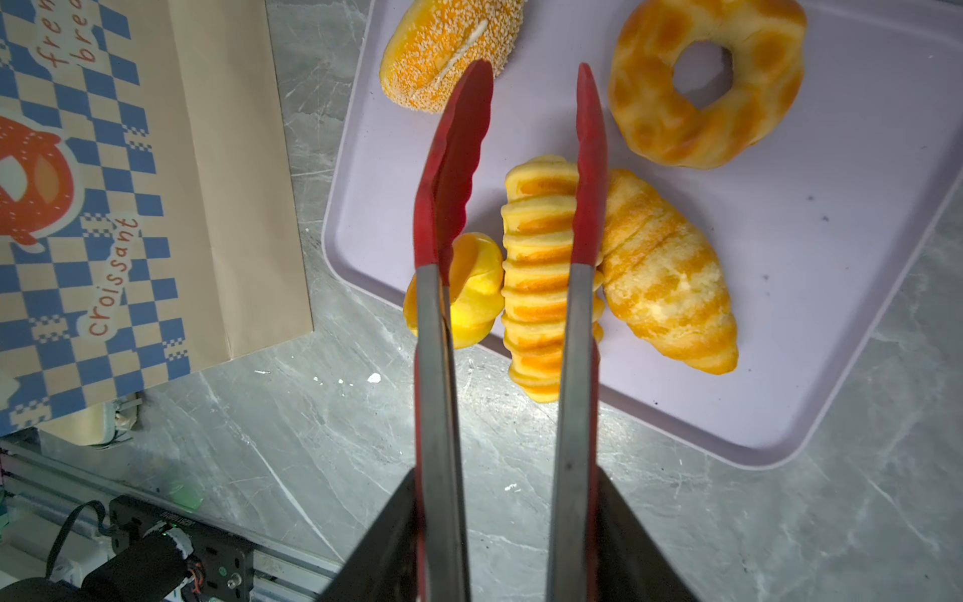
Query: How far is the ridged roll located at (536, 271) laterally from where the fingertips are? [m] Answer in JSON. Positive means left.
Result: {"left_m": -0.021}
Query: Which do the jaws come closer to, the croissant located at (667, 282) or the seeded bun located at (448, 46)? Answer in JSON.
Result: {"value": "croissant"}
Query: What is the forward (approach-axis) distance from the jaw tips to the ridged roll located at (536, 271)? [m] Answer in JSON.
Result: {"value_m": 0.115}
